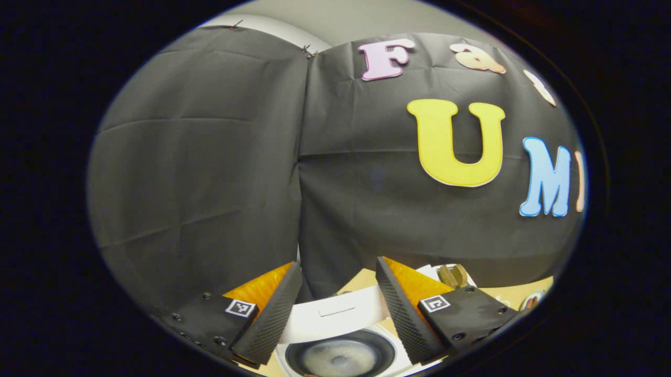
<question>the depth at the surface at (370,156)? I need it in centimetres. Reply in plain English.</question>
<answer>Relative to the camera, the surface at (370,156) sits at a depth of 57.6 cm.</answer>
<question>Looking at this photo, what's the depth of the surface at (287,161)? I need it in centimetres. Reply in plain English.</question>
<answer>The distance between the lens and the surface at (287,161) is 70.9 cm.</answer>
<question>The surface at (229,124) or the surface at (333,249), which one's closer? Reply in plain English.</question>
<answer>Between the surface at (333,249) and the surface at (229,124), the one closer to the camera is the surface at (229,124).</answer>
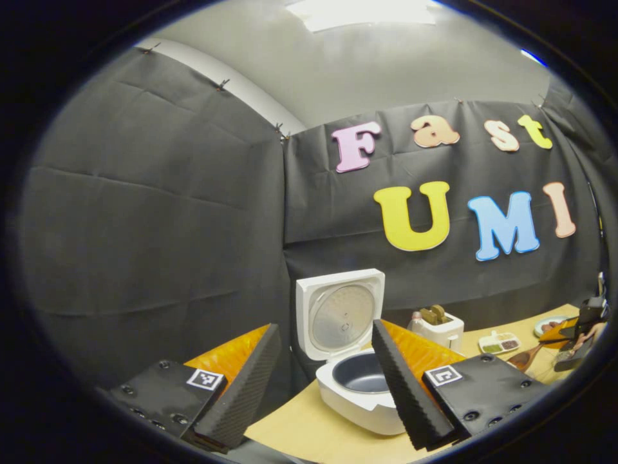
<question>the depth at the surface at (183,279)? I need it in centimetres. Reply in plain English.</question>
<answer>Relative to the camera, the surface at (183,279) sits at a depth of 58.5 cm.</answer>
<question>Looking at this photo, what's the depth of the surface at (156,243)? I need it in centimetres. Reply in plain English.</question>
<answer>The distance between the lens and the surface at (156,243) is 51.9 cm.</answer>
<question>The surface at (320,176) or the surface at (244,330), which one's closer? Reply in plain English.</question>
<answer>Between the surface at (244,330) and the surface at (320,176), the one closer to the camera is the surface at (244,330).</answer>
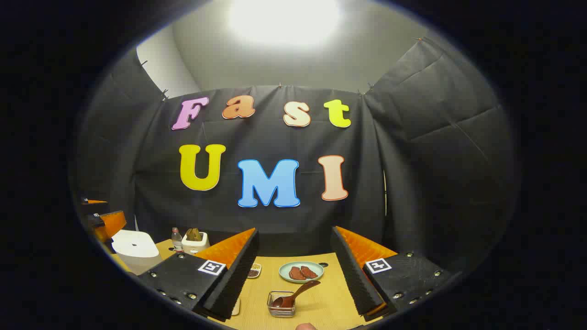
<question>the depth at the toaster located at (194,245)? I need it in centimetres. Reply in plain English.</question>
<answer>Relative to the camera, the toaster located at (194,245) sits at a depth of 44.4 cm.</answer>
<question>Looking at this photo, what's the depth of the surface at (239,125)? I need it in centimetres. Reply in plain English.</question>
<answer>The distance between the lens and the surface at (239,125) is 87.2 cm.</answer>
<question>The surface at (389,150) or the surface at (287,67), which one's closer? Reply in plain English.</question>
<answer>Between the surface at (287,67) and the surface at (389,150), the one closer to the camera is the surface at (389,150).</answer>
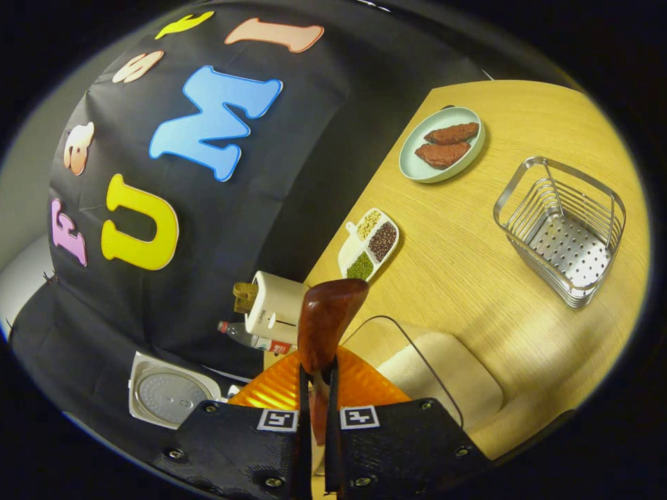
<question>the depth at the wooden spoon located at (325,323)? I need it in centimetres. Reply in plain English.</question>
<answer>Relative to the camera, the wooden spoon located at (325,323) sits at a depth of 9.0 cm.</answer>
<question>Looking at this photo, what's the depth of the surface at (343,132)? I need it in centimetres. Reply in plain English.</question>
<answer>The distance between the lens and the surface at (343,132) is 48.1 cm.</answer>
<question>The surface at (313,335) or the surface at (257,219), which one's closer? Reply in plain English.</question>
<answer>Between the surface at (257,219) and the surface at (313,335), the one closer to the camera is the surface at (313,335).</answer>
